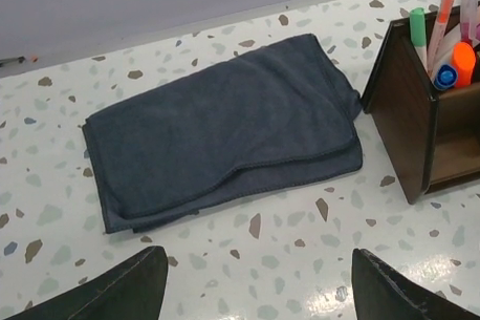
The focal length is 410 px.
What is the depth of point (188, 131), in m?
0.469
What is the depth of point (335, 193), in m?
0.446
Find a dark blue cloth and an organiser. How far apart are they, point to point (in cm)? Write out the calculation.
Dark blue cloth: pixel (260, 122), depth ≈ 46.7 cm
Organiser: pixel (452, 137), depth ≈ 41.5 cm
Offset in the image plane ≈ 19.9 cm
Depth offset = 46.7 − 41.5 = 5.2 cm
Total distance = √(offset in the image plane² + depth offset²) = √(19.9² + 5.2²) = 20.6 cm
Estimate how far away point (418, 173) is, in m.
0.390
